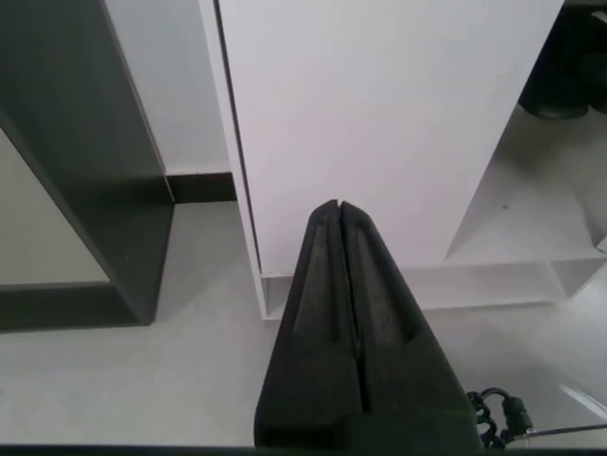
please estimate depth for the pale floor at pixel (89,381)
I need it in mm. 579
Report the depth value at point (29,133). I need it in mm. 362
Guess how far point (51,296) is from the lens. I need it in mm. 628
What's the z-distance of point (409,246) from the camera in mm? 502
